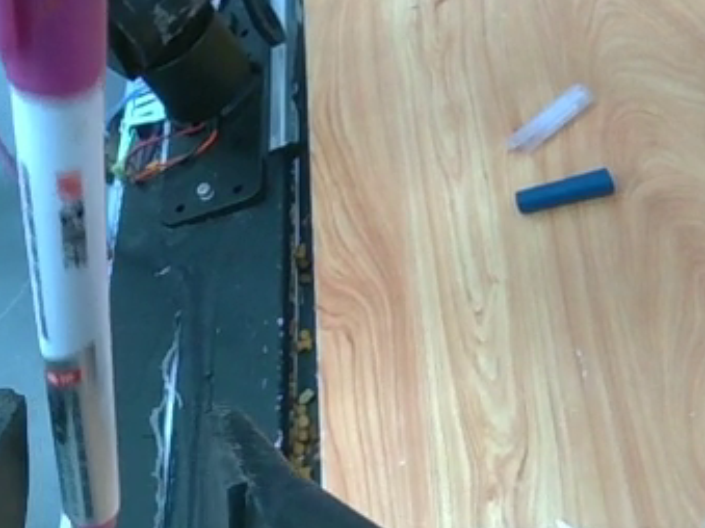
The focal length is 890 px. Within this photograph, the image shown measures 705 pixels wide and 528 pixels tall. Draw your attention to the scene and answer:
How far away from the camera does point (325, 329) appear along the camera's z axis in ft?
1.510

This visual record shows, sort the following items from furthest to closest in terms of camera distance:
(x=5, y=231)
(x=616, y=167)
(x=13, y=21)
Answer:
(x=5, y=231) → (x=616, y=167) → (x=13, y=21)

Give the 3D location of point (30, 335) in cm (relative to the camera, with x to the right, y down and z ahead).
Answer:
(-20.6, 4.6, 54.8)

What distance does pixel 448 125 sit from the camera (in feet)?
1.657

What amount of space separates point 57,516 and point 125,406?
7.0 centimetres

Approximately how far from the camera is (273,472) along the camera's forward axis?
0.105 meters

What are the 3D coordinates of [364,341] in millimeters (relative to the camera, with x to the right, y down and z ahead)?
(4, 38, 448)

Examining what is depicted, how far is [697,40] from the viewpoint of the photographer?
0.472 metres

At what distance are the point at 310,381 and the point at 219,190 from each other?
152mm

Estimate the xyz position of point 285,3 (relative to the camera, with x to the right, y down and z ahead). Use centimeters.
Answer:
(-4.8, -18.1, 63.2)

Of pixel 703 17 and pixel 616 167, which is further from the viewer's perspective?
pixel 703 17

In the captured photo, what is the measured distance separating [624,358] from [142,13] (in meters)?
0.300

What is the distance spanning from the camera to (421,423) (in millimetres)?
411

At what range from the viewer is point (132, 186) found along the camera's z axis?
58.3cm

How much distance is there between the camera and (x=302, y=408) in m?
0.441

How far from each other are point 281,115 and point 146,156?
0.100 meters

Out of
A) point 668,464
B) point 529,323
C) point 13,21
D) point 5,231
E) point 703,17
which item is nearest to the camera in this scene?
point 13,21

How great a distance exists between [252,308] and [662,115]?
21.6cm

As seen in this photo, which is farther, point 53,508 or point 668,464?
point 53,508

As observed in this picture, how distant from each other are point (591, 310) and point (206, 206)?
0.763 ft

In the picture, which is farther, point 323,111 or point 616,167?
point 323,111

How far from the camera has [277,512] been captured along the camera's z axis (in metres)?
0.091

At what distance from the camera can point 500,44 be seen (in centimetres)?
52.5
